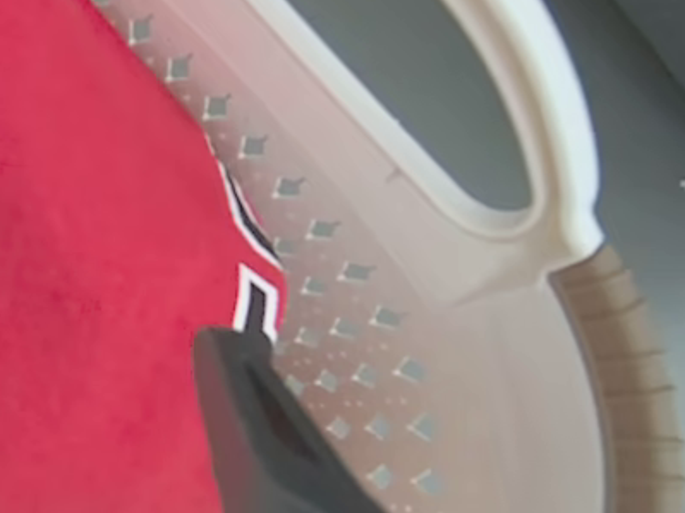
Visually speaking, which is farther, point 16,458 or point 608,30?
point 608,30

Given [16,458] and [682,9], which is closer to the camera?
[16,458]

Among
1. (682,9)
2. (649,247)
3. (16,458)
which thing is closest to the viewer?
(16,458)

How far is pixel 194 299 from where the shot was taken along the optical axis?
0.474ft

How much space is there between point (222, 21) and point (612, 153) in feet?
0.971

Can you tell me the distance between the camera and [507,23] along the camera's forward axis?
5.66 inches

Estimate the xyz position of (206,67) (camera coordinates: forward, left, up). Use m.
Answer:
(0.187, 0.029, 0.042)

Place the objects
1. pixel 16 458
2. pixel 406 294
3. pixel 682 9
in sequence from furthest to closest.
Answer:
1. pixel 682 9
2. pixel 406 294
3. pixel 16 458

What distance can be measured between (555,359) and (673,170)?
0.300 meters

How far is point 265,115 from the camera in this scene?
188mm

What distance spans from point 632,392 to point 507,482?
0.108 ft

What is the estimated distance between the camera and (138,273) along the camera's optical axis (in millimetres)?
138

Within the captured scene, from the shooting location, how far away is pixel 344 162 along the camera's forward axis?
18.7cm

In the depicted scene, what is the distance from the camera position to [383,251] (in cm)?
19.5

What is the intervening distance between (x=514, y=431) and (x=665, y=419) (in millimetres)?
30

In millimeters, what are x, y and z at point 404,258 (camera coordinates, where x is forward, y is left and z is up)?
(193, -12, -1)

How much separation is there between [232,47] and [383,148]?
38mm

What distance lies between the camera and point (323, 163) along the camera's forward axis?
19.0cm

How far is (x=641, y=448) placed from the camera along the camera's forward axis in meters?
0.168

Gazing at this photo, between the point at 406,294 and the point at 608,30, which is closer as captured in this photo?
the point at 406,294

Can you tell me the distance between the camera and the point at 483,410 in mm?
192

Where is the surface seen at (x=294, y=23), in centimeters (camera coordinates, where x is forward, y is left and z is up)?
(17.3, 1.0, 4.6)

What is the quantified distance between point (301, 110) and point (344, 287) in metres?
0.045
